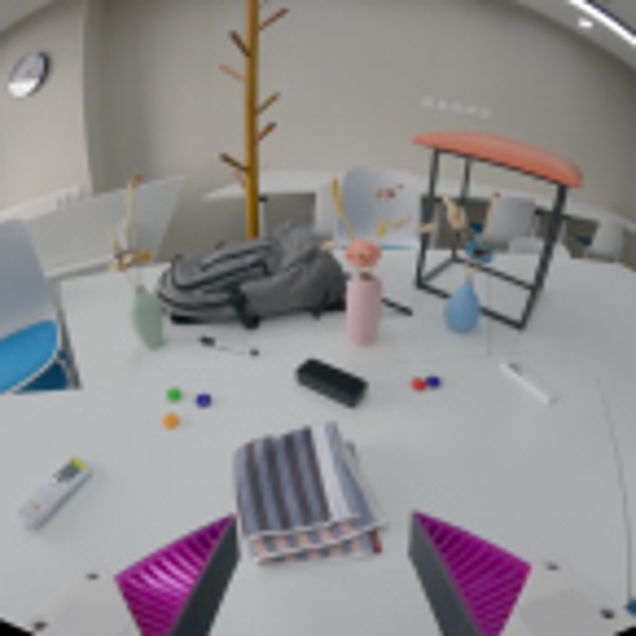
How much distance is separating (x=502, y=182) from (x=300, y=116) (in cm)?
165.0

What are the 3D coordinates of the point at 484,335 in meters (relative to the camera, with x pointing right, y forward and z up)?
(0.417, 0.901, -0.034)

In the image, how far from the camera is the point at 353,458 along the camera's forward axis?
0.55 metres

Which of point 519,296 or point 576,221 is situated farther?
point 576,221

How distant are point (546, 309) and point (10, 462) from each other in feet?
4.72

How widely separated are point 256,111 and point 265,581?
4.381ft

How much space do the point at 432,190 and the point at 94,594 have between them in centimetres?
102.8

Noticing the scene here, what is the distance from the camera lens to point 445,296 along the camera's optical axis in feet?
3.45

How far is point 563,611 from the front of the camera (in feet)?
0.19

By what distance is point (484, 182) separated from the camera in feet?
8.99

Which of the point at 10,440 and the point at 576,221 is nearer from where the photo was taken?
the point at 10,440

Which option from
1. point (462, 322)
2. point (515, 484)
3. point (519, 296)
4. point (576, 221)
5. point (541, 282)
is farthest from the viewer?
point (576, 221)

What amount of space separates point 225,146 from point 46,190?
1.35 metres

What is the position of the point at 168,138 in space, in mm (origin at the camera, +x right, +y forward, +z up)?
(-1074, 2435, 1354)

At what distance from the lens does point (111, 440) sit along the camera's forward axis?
0.58 metres

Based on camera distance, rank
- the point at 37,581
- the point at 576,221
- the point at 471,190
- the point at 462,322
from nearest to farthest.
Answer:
the point at 37,581, the point at 462,322, the point at 471,190, the point at 576,221

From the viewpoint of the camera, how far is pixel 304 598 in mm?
375

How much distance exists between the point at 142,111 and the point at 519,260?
2.60m

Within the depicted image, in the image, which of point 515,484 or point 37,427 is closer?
point 515,484

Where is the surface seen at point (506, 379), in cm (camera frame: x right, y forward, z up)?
(40.7, 75.1, -12.1)

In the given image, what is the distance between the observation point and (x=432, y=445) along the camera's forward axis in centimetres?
59.9

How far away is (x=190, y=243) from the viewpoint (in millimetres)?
2894

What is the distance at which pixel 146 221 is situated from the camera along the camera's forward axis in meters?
1.59
